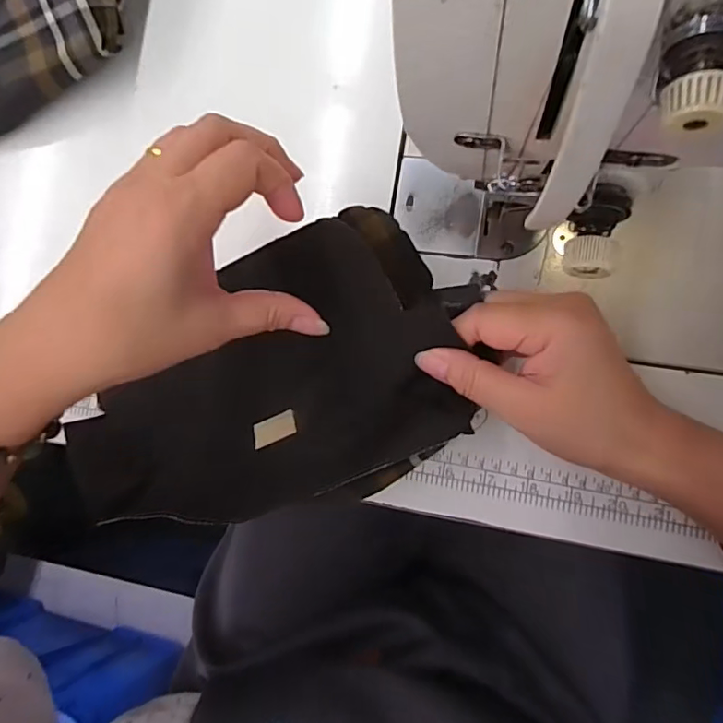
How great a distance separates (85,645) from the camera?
64.9 cm

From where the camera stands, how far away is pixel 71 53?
35.9 centimetres

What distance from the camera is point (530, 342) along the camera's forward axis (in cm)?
24.5

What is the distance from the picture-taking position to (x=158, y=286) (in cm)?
21.2

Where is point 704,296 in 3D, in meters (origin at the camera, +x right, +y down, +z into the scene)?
(0.207, -0.039, 0.309)

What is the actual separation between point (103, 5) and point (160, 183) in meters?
0.248

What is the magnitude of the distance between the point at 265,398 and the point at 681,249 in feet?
0.903

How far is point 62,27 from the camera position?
35.5cm

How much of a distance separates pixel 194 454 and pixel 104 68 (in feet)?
0.970

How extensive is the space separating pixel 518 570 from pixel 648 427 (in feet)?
0.924

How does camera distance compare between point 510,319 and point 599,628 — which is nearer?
point 510,319

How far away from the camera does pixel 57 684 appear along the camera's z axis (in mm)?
567

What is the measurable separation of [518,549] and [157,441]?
336 millimetres

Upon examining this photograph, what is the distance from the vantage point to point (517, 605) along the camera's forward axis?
0.462 m

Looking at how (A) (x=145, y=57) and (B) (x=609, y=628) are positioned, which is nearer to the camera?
(A) (x=145, y=57)

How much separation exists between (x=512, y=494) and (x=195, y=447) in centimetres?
20.8

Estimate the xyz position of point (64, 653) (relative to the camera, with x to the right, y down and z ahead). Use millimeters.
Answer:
(-364, 357, 627)

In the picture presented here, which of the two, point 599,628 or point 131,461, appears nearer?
point 131,461

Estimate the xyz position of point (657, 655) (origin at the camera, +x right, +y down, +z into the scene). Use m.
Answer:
(0.490, 0.487, 0.851)

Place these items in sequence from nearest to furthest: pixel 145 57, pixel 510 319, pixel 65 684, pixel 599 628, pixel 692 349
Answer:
pixel 510 319 → pixel 692 349 → pixel 145 57 → pixel 599 628 → pixel 65 684

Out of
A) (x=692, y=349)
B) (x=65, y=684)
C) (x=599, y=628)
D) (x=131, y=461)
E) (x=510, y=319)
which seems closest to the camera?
(x=510, y=319)

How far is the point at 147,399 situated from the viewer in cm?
35.8

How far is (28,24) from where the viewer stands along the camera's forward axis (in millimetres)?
358
